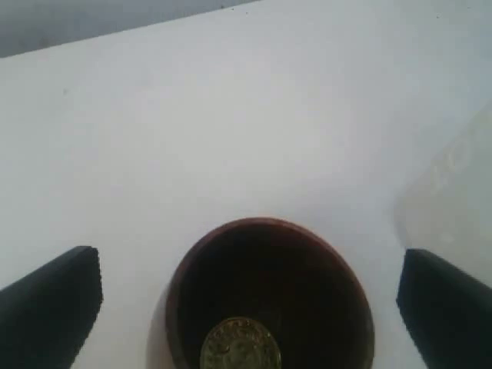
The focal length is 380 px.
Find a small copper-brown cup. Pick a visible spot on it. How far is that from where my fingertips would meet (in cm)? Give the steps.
Where the fingertips would meet: at (250, 268), depth ≈ 12.0 cm
Small copper-brown cup: at (264, 269), depth ≈ 16.3 cm
Forward = object depth - fingertip depth = 16.3 - 12.0 = 4.3 cm
Right of the fingertips ≈ 0.7 cm
Down from the fingertips ≈ 1.2 cm
Distance = √(forward² + right² + down²) = √(4.3² + 0.7² + 1.2²) = 4.5 cm
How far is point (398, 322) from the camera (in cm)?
21.1
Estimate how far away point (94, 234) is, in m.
0.204
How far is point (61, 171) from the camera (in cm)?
22.5
